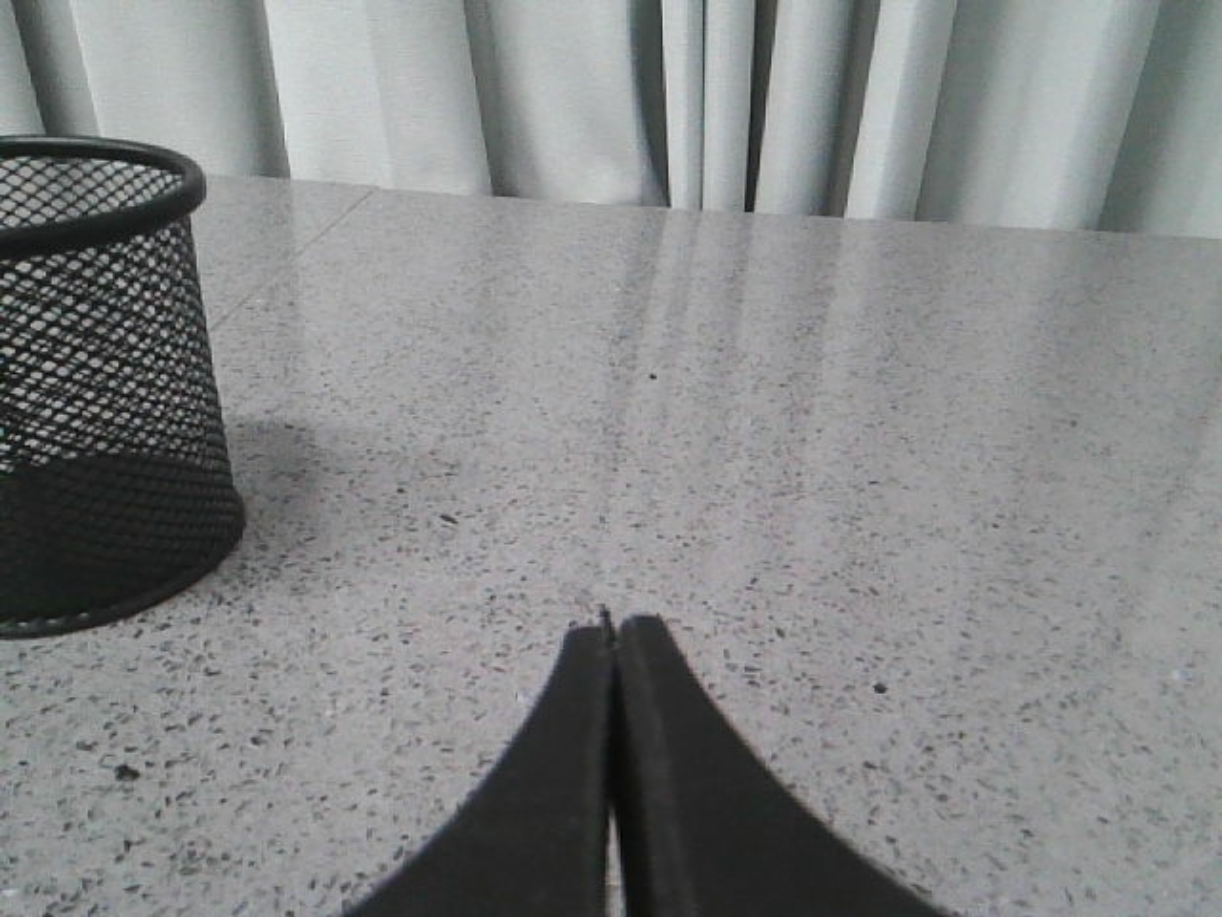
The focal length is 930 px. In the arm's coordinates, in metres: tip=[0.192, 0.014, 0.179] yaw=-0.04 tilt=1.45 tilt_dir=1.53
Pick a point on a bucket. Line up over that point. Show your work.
Bucket: pixel (96, 381)
Spot straight below the gripper: below the picture
Offset right in the picture: about -0.111 m
Offset up in the picture: about 0.099 m
Picture right, in the arm's axes = (cos(yaw), sin(yaw)) = (cos(-0.04), sin(-0.04)) = (0.999, -0.040)
Picture up, in the arm's axes = (-sin(yaw), cos(yaw)) = (0.040, 0.999)
Move = offset right * picture right + offset up * picture up = -0.111 * (0.999, -0.040) + 0.099 * (0.040, 0.999) = (-0.107, 0.103) m
Target = tip + move = (0.192, 0.014) + (-0.107, 0.103) = (0.085, 0.117) m
Distance to move = sqrt((-0.107)^2 + 0.103^2) = 0.149 m
Lined up before moving (within 0.02 m)? 0.149 >= 0.02, so no
